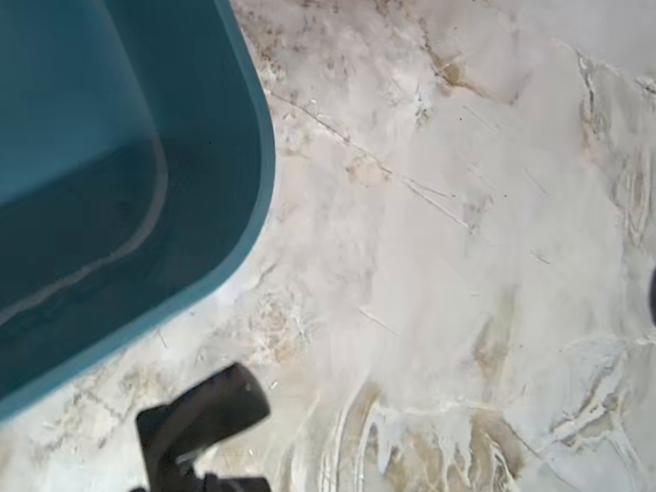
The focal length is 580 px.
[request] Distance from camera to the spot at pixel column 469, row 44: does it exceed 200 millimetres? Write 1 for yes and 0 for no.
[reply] 1
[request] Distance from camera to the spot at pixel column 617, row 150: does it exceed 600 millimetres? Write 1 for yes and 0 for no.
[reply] 0
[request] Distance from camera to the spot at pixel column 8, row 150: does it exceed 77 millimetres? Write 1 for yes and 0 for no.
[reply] 1
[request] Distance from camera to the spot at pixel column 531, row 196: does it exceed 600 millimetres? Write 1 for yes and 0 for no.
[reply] 0
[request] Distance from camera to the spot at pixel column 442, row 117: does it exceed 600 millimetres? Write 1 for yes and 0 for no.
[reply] 0
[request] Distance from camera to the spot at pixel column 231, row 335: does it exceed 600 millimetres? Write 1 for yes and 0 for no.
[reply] 0
